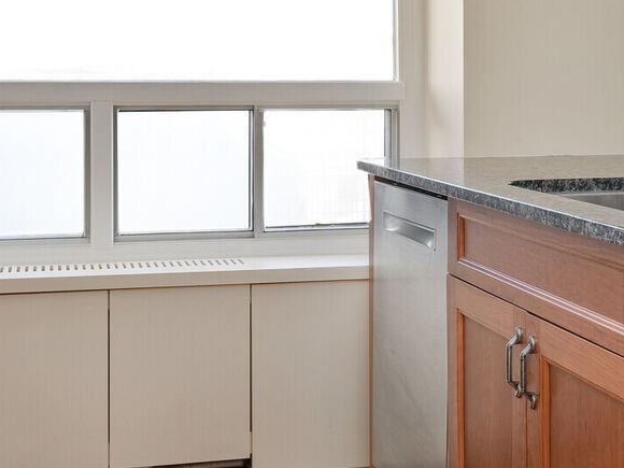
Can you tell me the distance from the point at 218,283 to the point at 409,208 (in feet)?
2.29

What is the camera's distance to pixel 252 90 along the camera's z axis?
11.3 feet

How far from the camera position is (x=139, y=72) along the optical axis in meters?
3.40

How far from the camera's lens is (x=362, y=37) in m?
3.53

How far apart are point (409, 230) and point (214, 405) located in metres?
0.85

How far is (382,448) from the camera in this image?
314 centimetres

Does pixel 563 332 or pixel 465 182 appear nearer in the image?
pixel 563 332

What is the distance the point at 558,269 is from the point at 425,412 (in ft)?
2.76

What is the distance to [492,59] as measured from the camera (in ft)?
10.9

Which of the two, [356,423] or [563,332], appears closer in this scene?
[563,332]

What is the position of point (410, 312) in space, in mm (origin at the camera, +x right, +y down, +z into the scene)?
(237, 185, 2819)

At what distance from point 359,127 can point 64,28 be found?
0.93 meters

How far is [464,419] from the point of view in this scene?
249 centimetres

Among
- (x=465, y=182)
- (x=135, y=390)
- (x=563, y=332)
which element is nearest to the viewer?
(x=563, y=332)

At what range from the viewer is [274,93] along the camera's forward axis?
136 inches

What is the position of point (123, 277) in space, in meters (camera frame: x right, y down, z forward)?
(-0.50, 0.11, 3.18)

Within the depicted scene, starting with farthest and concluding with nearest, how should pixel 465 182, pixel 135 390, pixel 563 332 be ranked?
pixel 135 390 > pixel 465 182 > pixel 563 332

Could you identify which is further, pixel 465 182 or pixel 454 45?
pixel 454 45

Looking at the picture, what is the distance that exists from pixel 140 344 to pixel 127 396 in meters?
0.14

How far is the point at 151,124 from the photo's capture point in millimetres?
3440

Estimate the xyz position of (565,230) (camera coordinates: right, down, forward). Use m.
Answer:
(0.42, -0.01, 1.92)

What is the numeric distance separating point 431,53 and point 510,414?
157cm

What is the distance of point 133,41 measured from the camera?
11.1 feet
